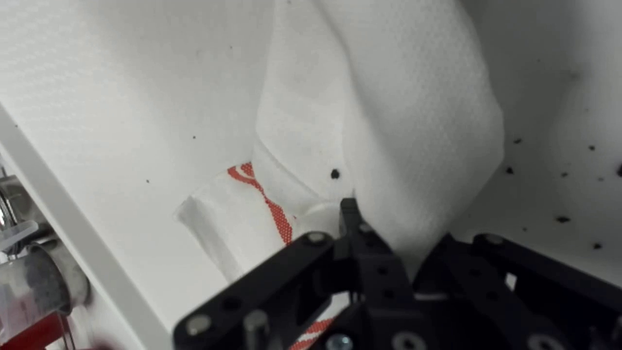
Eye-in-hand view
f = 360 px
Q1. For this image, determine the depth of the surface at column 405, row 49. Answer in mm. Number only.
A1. 114

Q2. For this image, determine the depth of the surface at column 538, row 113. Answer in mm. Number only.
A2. 130

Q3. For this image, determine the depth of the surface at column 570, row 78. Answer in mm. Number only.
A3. 122

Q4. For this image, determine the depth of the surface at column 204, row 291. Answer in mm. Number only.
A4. 288

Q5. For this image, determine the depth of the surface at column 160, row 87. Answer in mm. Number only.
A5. 241

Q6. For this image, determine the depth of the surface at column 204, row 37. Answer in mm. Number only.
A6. 206

